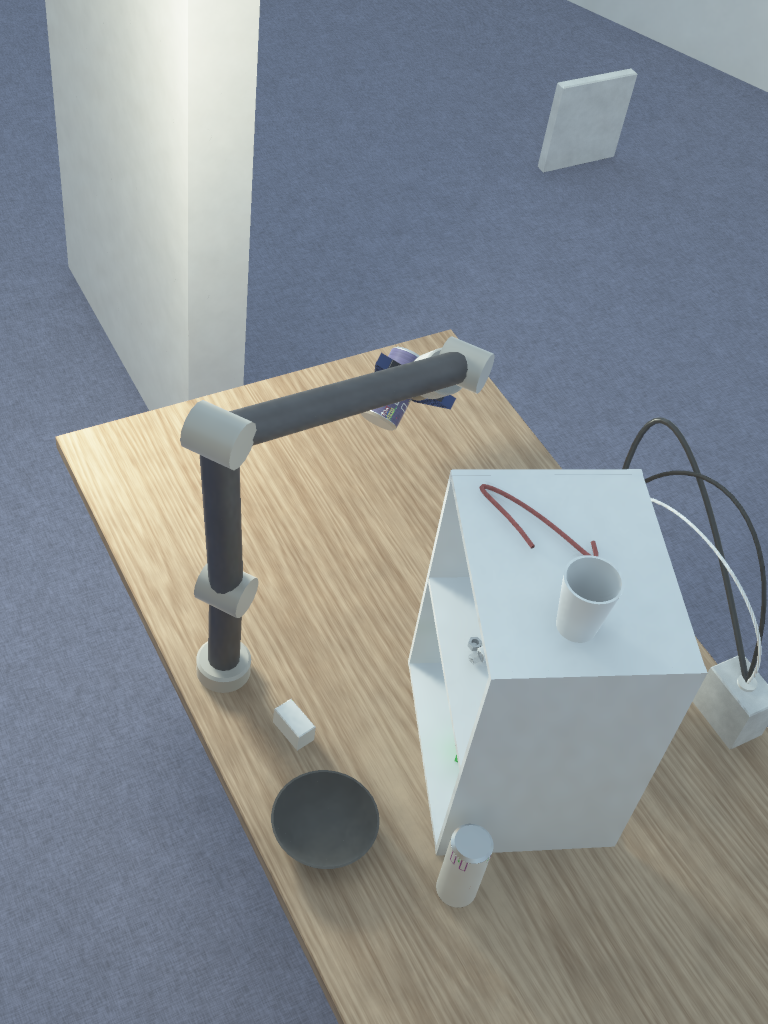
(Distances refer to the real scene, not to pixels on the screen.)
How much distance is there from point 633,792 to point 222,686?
58.5 cm

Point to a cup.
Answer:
[591,586]

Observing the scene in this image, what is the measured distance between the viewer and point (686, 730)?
6.163ft

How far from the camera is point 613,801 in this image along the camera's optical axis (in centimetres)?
164.0

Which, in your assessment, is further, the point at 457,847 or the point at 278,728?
the point at 278,728

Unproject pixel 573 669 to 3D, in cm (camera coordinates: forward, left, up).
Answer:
(141.3, -20.8, -17.3)

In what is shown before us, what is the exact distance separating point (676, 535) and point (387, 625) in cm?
147.7

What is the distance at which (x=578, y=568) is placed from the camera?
4.650ft

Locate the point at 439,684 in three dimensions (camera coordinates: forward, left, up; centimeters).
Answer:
(187.2, -8.1, -25.1)

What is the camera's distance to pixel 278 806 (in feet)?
5.54

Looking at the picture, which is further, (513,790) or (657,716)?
(513,790)

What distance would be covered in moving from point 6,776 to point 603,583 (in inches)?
62.82

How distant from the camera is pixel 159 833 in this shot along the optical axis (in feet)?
8.33

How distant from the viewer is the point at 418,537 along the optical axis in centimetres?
206.4

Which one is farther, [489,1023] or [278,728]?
[278,728]

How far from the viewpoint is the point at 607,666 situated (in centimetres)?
142.1

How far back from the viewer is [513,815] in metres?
1.64

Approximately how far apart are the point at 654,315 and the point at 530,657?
2.57 metres
